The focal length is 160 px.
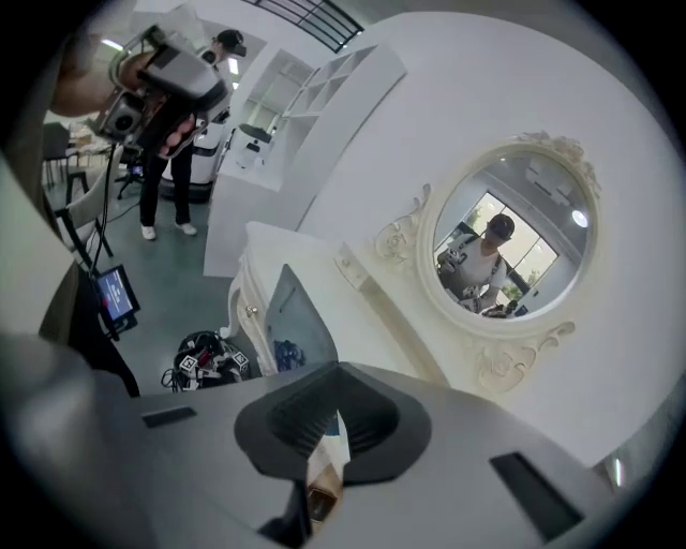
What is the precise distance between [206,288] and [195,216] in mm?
954

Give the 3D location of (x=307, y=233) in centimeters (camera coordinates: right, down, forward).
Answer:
(-21.9, -30.9, 103.2)

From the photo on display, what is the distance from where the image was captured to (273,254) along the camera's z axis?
1.377 feet

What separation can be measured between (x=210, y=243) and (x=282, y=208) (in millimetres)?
521

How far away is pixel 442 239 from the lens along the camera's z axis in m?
0.47

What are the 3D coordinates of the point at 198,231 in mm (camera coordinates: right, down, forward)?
(-1305, -453, 1182)

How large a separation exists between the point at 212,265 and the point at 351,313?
43.14 inches

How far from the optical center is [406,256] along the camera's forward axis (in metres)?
0.52

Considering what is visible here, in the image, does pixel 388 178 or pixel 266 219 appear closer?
pixel 388 178

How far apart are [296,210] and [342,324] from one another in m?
0.89

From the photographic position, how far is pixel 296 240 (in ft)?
1.81

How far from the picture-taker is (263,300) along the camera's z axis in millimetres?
306

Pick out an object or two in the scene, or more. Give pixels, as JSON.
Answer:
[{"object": "person", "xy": [182, 177]}, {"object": "oval mirror", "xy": [509, 252]}, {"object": "small screen", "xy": [113, 295]}]

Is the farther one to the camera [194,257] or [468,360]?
[194,257]

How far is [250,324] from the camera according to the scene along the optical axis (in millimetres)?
401

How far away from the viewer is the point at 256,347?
0.40 meters

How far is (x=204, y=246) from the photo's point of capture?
112.8 centimetres

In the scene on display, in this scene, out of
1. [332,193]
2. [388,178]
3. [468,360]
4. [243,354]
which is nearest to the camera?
[468,360]
